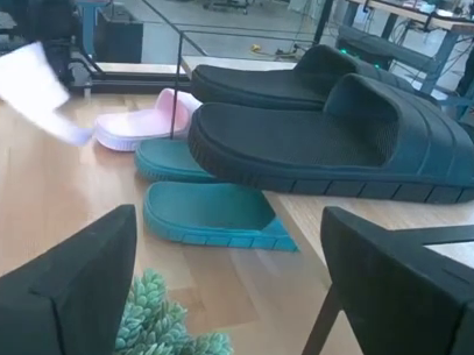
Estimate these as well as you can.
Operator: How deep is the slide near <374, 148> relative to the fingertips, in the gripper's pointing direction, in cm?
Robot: The slide near <374, 148>: 16.6cm.
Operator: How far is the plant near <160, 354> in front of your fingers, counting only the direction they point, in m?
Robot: About 0.033m along the axis.
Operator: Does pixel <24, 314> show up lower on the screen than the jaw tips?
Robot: Yes.
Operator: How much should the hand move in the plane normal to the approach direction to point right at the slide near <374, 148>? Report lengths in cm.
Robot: Shift 12.4cm right and 2.6cm down.
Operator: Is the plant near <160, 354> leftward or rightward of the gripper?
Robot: Easy: left.
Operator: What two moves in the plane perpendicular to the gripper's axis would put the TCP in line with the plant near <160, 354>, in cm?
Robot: Go 2.3cm left and 8.1cm down.
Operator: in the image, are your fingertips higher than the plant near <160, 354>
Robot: Yes.
